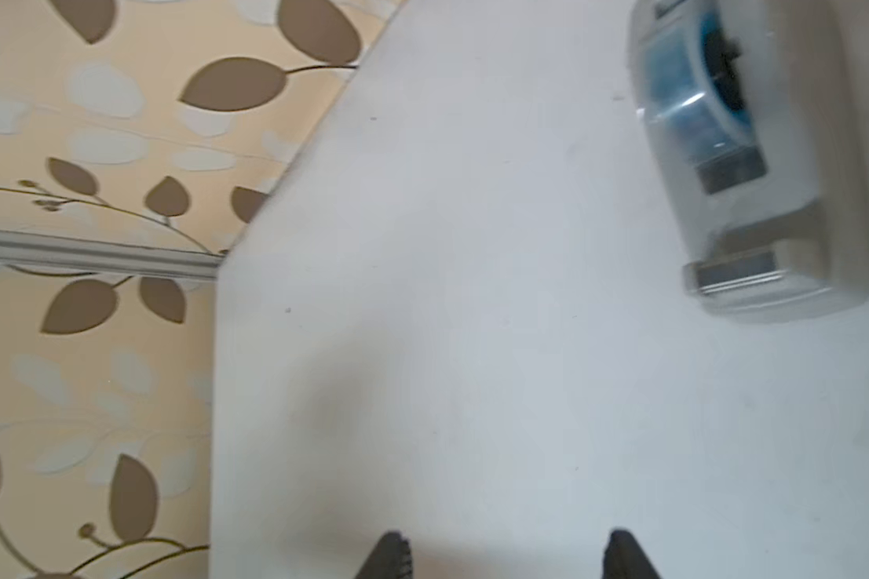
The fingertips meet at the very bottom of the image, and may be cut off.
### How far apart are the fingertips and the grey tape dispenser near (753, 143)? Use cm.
13.7 centimeters

